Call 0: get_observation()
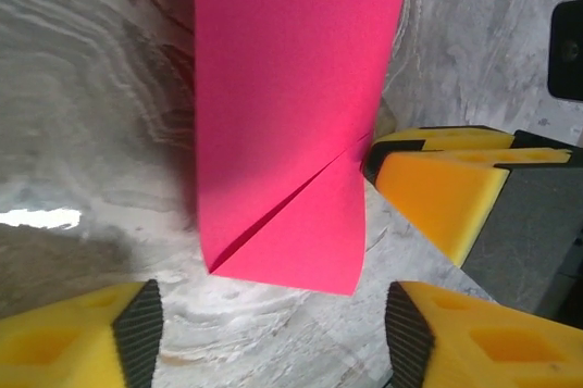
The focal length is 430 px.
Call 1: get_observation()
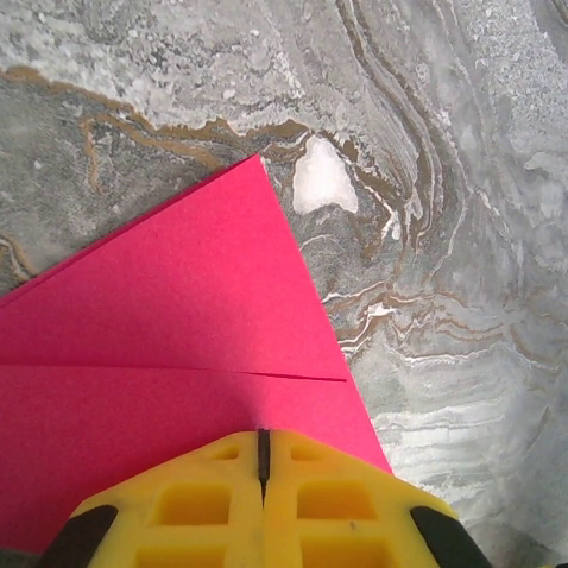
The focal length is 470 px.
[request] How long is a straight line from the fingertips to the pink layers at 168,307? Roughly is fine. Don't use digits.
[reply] four centimetres
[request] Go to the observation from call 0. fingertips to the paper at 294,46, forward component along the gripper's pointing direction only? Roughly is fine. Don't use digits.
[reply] three centimetres
